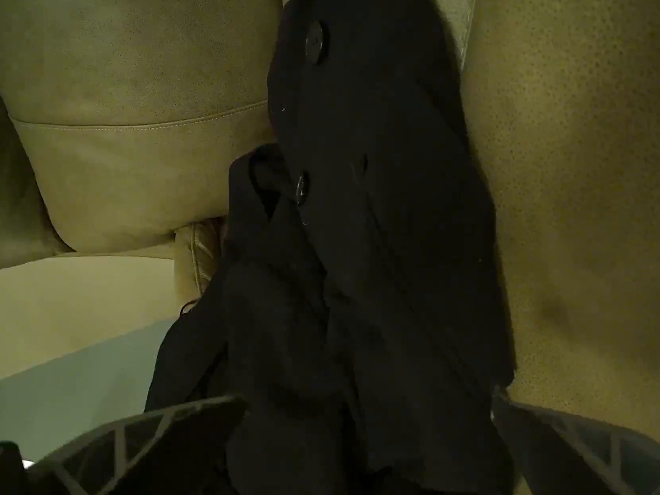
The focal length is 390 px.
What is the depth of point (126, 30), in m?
0.309
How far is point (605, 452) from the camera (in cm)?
7.2
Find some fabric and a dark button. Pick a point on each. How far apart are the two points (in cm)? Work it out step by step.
Fabric: at (374, 321), depth ≈ 19.0 cm
Dark button: at (317, 33), depth ≈ 18.8 cm
Offset in the image plane ≈ 15.0 cm
Depth offset = 19.0 - 18.8 = 0.2 cm
Straight-line distance = √(offset in the image plane² + depth offset²) = √(15.0² + 0.2²) = 15.0 cm
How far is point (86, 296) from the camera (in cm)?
122.1
